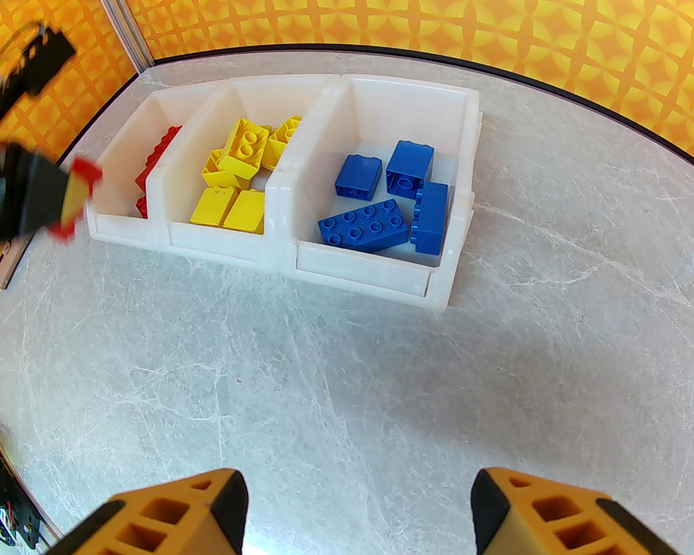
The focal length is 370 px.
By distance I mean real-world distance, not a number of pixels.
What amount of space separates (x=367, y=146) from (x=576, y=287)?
23.1 cm

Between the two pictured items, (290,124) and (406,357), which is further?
(290,124)

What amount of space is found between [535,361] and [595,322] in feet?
0.219

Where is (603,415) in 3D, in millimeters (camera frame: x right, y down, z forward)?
(191, 89, 213)

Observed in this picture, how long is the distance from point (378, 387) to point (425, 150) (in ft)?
0.635

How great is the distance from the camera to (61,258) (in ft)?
1.142

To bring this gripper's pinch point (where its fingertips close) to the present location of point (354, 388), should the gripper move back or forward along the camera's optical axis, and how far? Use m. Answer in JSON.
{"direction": "forward", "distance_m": 0.159}

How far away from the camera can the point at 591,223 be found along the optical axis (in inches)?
10.88

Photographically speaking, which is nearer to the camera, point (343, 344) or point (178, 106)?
point (343, 344)

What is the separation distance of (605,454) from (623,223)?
0.219 meters

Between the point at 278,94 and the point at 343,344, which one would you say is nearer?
the point at 343,344

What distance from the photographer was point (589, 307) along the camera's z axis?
0.247 meters

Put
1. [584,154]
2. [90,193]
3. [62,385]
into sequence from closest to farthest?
[90,193]
[62,385]
[584,154]

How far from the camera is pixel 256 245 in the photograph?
0.253 m

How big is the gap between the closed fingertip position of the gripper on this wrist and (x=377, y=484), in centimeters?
15.1

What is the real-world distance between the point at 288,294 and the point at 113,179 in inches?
9.70

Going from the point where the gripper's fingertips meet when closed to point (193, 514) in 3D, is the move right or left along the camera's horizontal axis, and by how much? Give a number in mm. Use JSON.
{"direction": "left", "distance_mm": 36}

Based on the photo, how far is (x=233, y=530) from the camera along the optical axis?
0.074m

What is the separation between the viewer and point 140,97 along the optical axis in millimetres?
480

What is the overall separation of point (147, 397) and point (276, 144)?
0.245 meters

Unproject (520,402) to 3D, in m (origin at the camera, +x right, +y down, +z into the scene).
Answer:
(0.119, 0.073, 0.229)

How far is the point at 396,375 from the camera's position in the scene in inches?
9.79

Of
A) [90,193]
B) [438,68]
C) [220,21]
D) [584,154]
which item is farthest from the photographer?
[220,21]

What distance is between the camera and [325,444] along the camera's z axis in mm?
235

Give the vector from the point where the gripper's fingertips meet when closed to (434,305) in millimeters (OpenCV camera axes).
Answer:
(52, -44, 143)

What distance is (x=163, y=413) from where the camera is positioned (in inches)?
10.07

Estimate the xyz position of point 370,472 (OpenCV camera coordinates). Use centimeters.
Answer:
(1.3, 11.7, 22.4)
